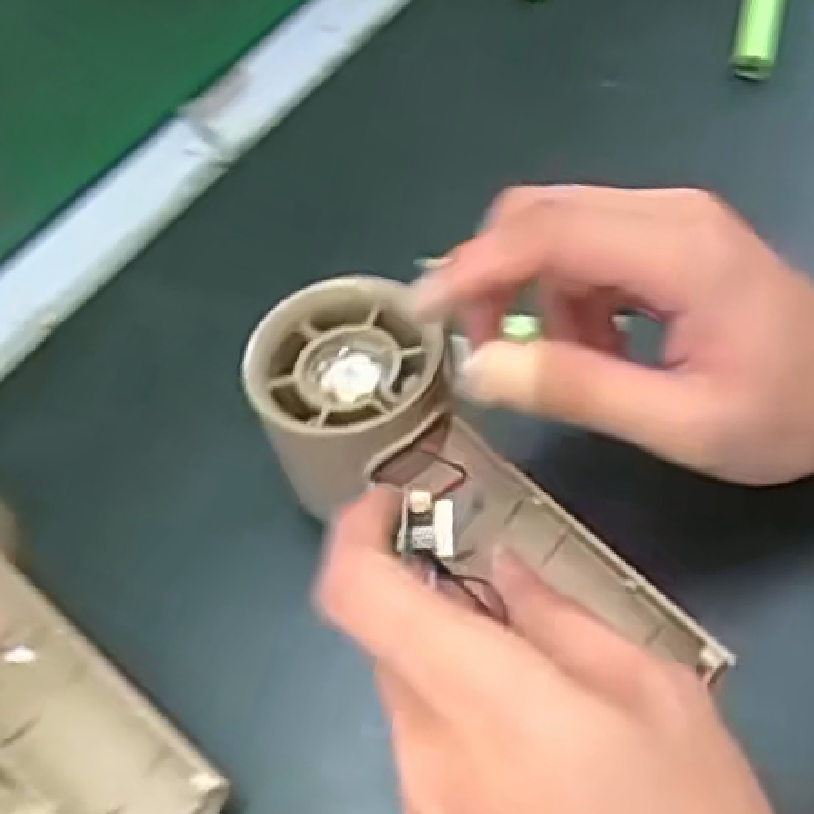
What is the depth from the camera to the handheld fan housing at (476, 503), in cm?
28.9
